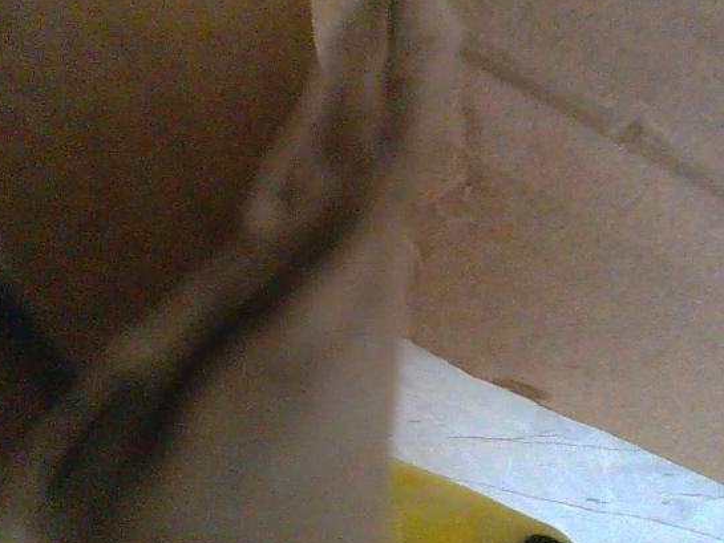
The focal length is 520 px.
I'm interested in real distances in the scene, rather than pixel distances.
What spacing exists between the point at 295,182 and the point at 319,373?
0.03m

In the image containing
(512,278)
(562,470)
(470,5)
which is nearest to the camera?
(470,5)

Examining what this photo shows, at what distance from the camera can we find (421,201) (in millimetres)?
78

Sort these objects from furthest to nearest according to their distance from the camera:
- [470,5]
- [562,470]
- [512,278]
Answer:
[562,470] → [512,278] → [470,5]

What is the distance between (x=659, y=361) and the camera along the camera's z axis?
89 millimetres

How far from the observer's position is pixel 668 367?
0.09 m

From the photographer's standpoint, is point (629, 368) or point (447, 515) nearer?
point (447, 515)

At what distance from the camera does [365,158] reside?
75mm

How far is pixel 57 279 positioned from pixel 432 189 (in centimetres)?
7.3

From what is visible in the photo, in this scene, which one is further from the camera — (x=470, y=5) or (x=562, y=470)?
(x=562, y=470)

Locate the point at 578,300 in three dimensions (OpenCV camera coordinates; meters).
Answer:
(0.034, 0.005, 0.084)

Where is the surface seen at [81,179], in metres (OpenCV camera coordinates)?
(-0.048, -0.016, 0.086)

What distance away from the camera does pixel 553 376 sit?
95 millimetres

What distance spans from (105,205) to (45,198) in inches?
0.42

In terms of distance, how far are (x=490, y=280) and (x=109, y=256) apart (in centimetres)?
6.8

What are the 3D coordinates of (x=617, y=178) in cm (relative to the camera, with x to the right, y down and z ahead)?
(3.4, -1.2, 7.2)

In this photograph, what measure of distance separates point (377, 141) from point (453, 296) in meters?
0.03

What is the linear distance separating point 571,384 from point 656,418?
0.02 metres

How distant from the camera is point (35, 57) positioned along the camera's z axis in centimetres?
7.6

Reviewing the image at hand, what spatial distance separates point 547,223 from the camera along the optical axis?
0.251 feet

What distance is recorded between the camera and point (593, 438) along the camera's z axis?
10.8 cm

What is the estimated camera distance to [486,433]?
0.11 meters

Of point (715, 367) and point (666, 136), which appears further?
point (715, 367)
